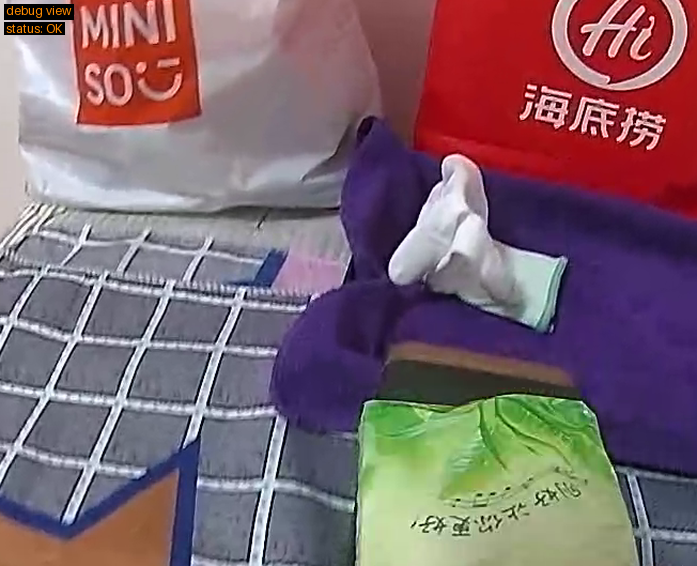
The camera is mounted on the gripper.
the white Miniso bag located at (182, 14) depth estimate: 12.7 inches
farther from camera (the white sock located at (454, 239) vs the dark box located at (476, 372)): the white sock
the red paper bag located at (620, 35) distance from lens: 14.6 inches
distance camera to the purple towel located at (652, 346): 14.1 inches
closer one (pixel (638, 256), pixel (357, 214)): pixel (357, 214)
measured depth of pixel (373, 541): 4.3 inches
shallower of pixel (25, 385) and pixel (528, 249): pixel (25, 385)
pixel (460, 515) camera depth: 4.3 inches
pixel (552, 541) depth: 4.0 inches
